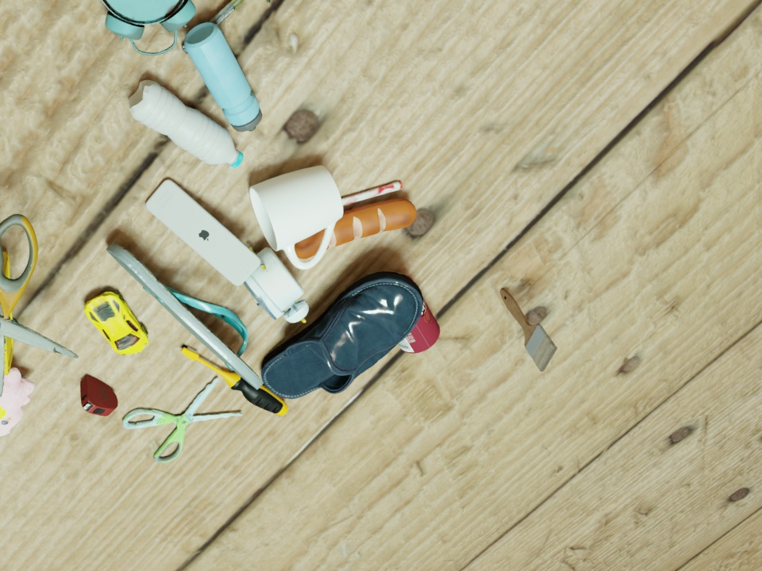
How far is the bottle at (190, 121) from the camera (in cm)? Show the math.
Opposite edges: (134, 92), (240, 163)
Physical size across the line of sight ≈ 13.8 cm
Size in pixels = √((240 − 134)² + (163 − 92)²) = 128 px
Focal length ≈ 730 px
Depth = focal length × physical size / size in pixels = 730 × 13.8 / 128 = 78.7 cm
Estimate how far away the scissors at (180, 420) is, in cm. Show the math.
Opposite edges: (140, 428), (217, 378)
Physical size across the line of sight ≈ 13.2 cm
Size in pixels = √((217 − 140)² + (428 − 378)²) = 92 px
Depth = focal length × physical size / size in pixels = 730 × 13.2 / 92 = 104.7 cm
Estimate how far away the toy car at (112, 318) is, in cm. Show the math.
Opposite edges: (95, 295), (140, 351)
Physical size across the line of sight ≈ 8.9 cm
Size in pixels = √((140 − 95)² + (351 − 295)²) = 72 px
Depth = focal length × physical size / size in pixels = 730 × 8.9 / 72 = 90.2 cm
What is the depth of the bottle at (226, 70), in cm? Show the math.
Opposite edges: (195, 26), (250, 130)
Physical size across the line of sight ≈ 12.4 cm
Size in pixels = √((250 − 195)² + (130 − 26)²) = 118 px
Depth = focal length × physical size / size in pixels = 730 × 12.4 / 118 = 76.7 cm
